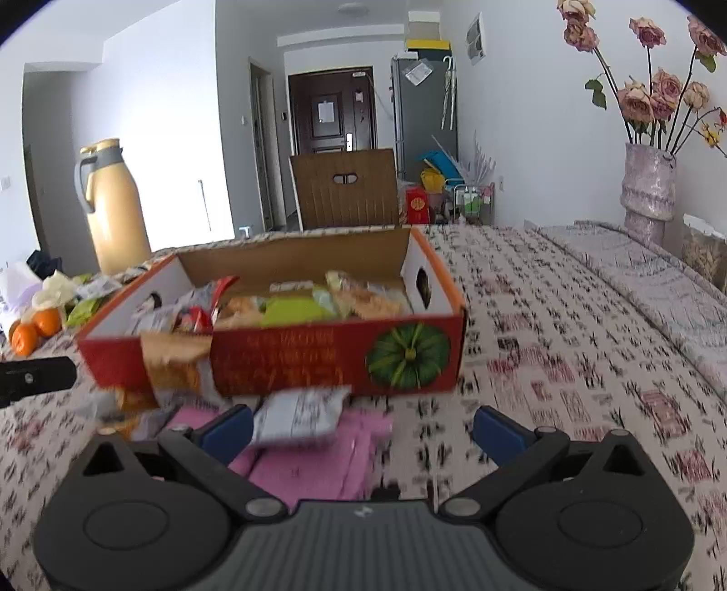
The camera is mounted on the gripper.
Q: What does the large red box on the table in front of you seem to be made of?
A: Cardboard
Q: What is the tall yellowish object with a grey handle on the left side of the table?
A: It is a jug or thermos-style pitcher.
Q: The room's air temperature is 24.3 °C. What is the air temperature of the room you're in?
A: 24.3 °C
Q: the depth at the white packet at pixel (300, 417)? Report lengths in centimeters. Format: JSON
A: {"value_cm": 18.6}
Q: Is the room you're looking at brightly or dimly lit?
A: Brightly lit
